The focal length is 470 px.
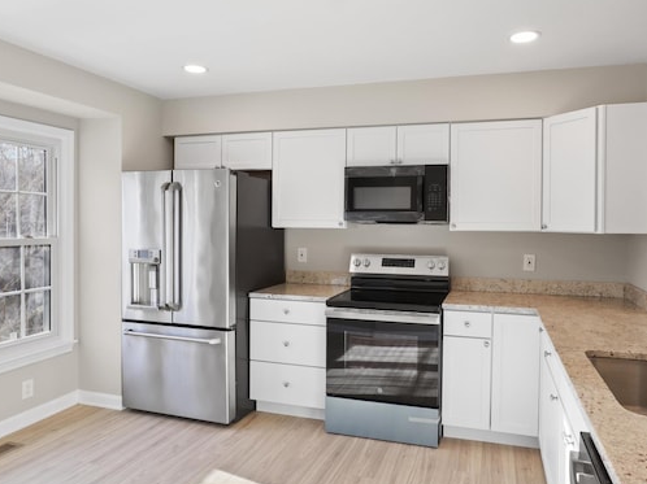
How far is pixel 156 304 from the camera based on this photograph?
3398 mm

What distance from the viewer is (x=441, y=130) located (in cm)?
319

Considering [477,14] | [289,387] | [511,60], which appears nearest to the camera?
[477,14]

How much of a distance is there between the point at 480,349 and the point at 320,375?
1100 millimetres

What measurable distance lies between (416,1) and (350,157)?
4.67 ft

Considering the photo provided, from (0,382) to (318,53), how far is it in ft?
9.47

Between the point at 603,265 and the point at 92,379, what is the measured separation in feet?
12.5

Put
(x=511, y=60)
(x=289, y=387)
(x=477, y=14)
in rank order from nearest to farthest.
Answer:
(x=477, y=14)
(x=511, y=60)
(x=289, y=387)

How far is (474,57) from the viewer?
2755 millimetres

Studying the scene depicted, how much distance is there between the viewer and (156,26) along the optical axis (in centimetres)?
245

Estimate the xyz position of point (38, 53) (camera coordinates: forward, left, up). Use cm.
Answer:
(289, 169, 112)

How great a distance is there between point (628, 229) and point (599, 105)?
2.45 ft

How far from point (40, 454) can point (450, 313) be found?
2.59 meters

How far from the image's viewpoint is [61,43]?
2.72 m

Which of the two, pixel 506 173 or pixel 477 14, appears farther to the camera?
pixel 506 173

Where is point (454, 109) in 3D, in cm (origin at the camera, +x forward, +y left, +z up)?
(314, -90, 91)

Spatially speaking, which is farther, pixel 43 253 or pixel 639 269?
pixel 43 253

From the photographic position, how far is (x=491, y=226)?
3083mm

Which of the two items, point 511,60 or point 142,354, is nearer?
point 511,60

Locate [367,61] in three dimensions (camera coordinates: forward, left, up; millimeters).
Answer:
(2881, -274, 1125)

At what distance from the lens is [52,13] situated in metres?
2.33

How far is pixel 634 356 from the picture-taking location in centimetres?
181

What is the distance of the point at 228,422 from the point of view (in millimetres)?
3244
